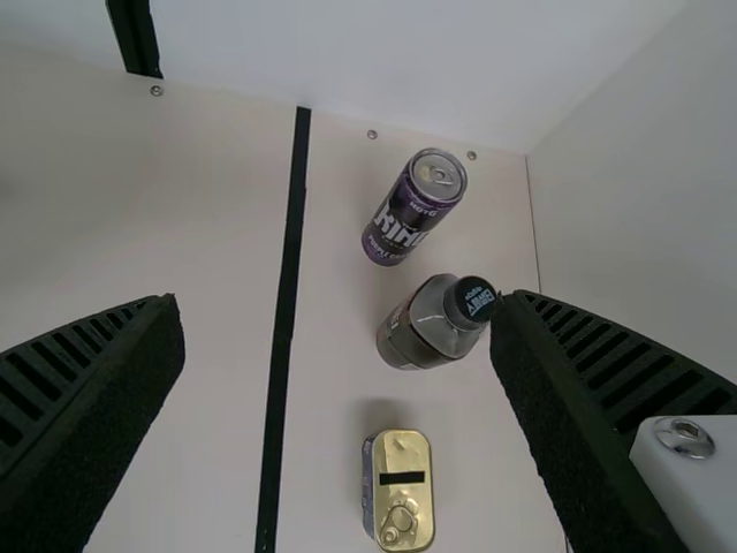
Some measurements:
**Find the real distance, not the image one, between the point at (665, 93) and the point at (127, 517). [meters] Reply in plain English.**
The actual distance between the point at (665, 93) and the point at (127, 517) is close to 0.618 m.

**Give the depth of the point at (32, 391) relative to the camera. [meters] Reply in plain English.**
The camera sees the point at (32, 391) at a depth of 0.074 m.

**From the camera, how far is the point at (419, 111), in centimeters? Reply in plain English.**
The point at (419, 111) sits 56.6 cm from the camera.

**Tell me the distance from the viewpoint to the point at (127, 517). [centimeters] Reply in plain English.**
The point at (127, 517) sits 37.4 cm from the camera.

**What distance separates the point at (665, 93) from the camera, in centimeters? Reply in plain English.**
Relative to the camera, the point at (665, 93) sits at a depth of 43.0 cm.

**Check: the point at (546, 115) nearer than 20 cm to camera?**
no

